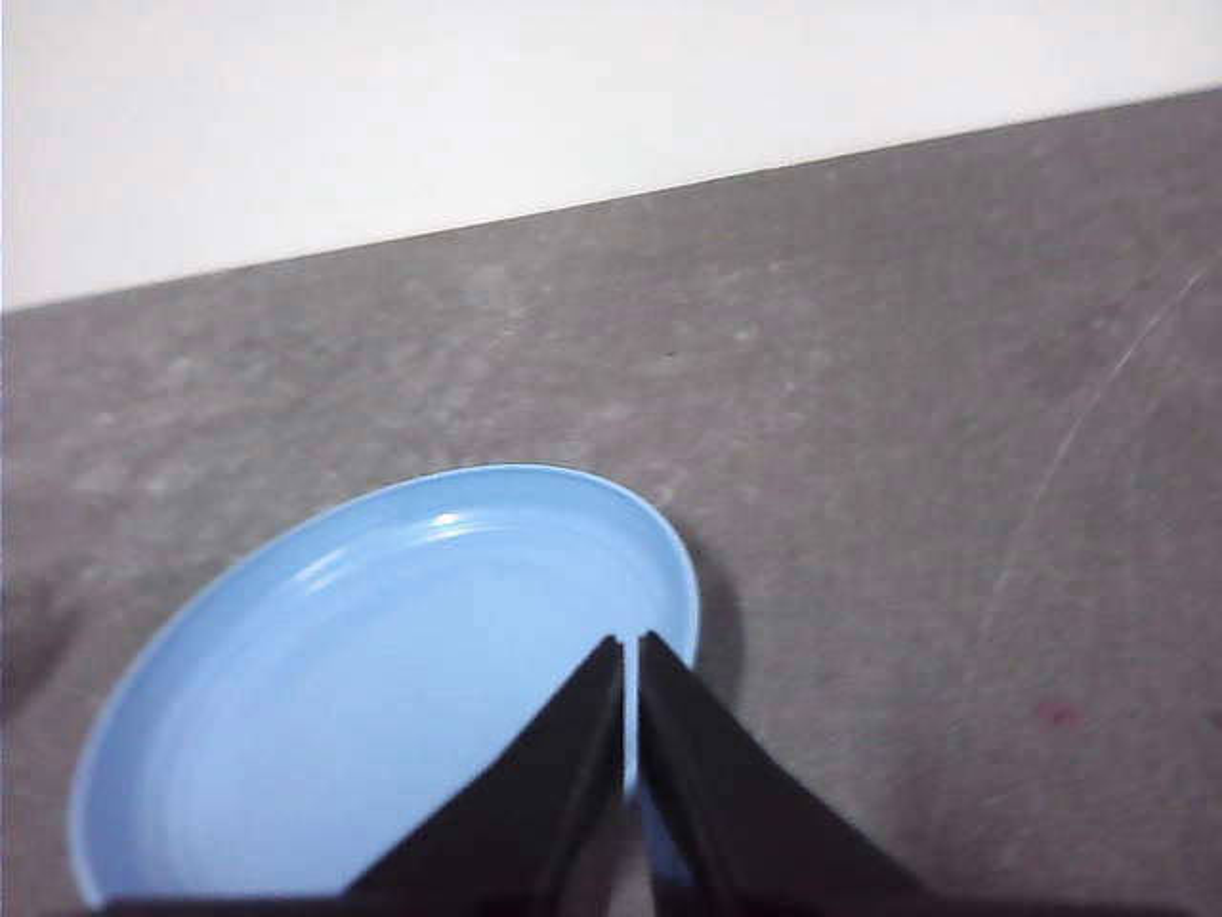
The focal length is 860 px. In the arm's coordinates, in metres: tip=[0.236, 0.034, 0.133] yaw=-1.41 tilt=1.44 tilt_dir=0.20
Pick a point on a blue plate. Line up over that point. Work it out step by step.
Blue plate: pixel (382, 688)
Going straight down, the gripper lands: below the image
Offset right in the image ~ -0.117 m
Offset up in the image ~ 0.125 m
Image right, in the arm's axes = (cos(yaw), sin(yaw)) = (cos(-1.41), sin(-1.41)) = (0.160, -0.987)
Image up, in the arm's axes = (-sin(yaw), cos(yaw)) = (0.987, 0.160)
Move = offset right * image right + offset up * image up = -0.117 * (0.160, -0.987) + 0.125 * (0.987, 0.160) = (0.105, 0.135) m
Target = tip + move = (0.236, 0.034) + (0.105, 0.135) = (0.341, 0.169) m
Length of the move = sqrt(0.105**2 + 0.135**2) = 0.171 m
Lined up before moving (within 0.02 m)? 0.171 >= 0.02, so no
